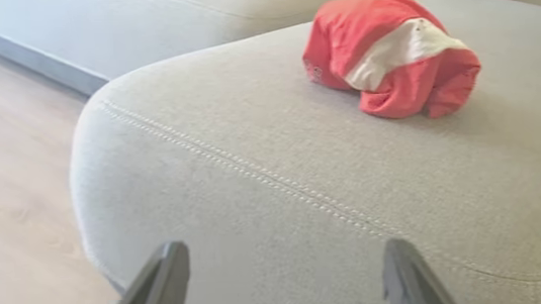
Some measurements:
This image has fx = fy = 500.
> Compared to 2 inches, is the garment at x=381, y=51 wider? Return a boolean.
True
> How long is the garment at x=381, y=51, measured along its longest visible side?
Approximately 16.5 centimeters.
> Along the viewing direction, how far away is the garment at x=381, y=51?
Approximately 45.2 centimeters.
